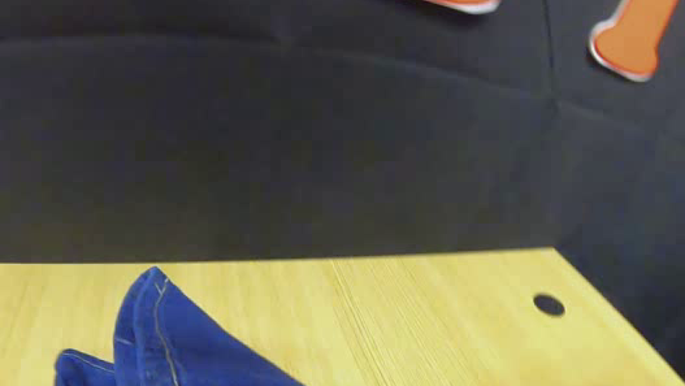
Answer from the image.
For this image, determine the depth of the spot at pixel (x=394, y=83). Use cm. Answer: Around 41.0 centimeters
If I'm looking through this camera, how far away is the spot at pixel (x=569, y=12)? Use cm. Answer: Around 39.8 centimeters
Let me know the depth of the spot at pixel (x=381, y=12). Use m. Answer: Around 0.358 meters
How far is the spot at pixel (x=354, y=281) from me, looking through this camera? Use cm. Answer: Around 51.7 centimeters
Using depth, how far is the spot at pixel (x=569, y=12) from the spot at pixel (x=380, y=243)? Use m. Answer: Around 0.427 meters
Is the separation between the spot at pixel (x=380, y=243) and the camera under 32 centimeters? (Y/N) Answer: N
